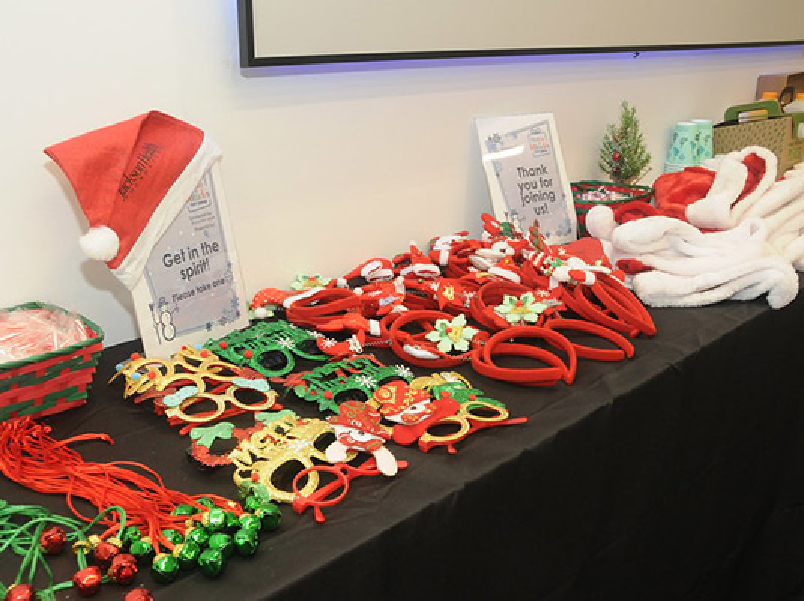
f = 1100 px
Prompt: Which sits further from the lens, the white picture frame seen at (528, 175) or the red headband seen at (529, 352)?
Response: white picture frame

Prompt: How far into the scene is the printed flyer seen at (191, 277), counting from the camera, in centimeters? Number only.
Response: 180.5

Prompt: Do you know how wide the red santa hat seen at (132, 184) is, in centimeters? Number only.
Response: 25.1

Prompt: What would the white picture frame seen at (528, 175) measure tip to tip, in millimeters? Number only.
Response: 301

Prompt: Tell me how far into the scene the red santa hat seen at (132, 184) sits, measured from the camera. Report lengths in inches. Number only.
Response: 67.4

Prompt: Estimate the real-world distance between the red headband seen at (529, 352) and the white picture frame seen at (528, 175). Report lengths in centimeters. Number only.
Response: 65.6

